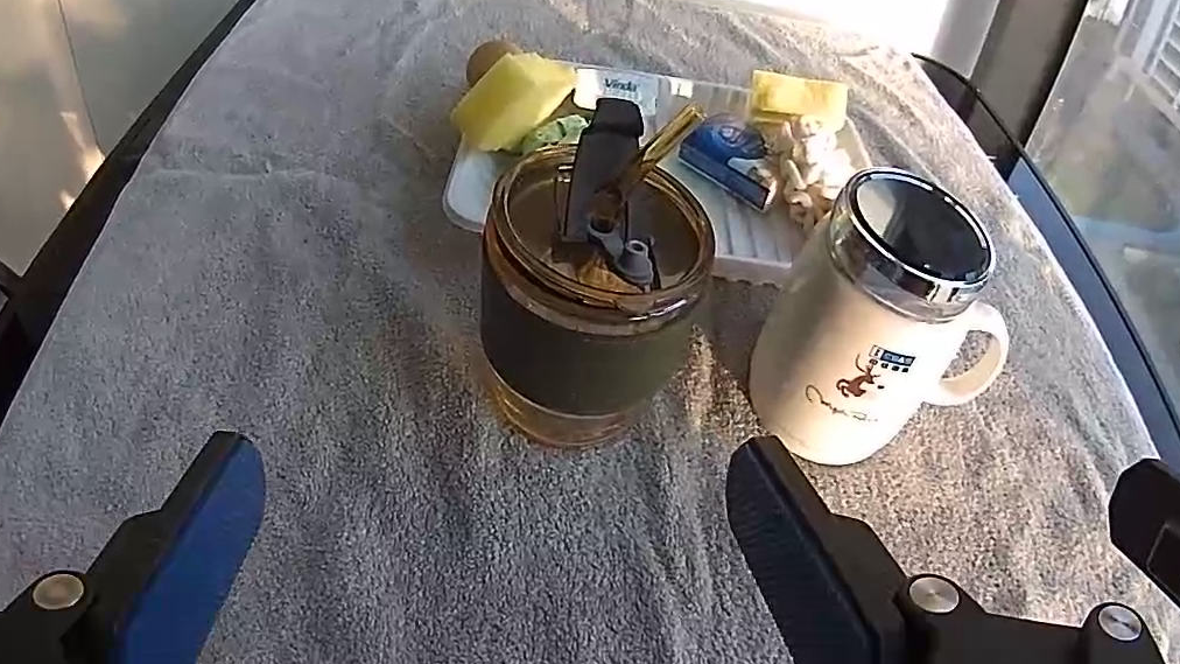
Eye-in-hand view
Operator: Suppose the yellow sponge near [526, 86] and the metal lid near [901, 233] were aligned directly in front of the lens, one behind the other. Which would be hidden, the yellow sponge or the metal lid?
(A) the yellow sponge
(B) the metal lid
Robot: A
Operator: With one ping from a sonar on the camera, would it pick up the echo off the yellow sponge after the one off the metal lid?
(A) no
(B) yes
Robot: B
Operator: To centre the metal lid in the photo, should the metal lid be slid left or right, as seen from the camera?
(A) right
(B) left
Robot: B
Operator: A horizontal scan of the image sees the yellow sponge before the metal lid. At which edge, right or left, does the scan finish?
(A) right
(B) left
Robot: A
